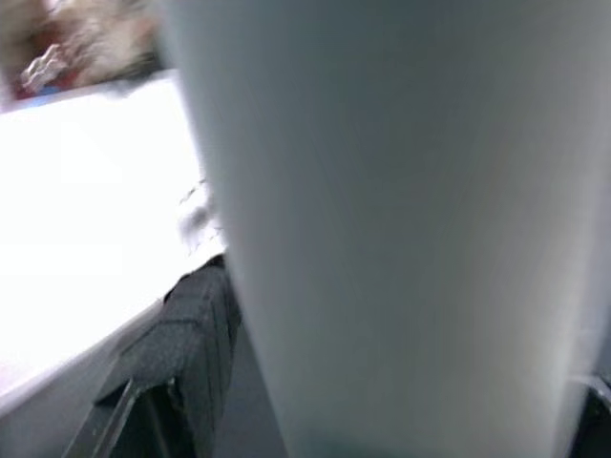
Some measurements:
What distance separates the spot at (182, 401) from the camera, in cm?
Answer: 6.2 centimetres.
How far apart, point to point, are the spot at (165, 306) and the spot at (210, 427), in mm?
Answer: Somewhere around 24 millimetres.
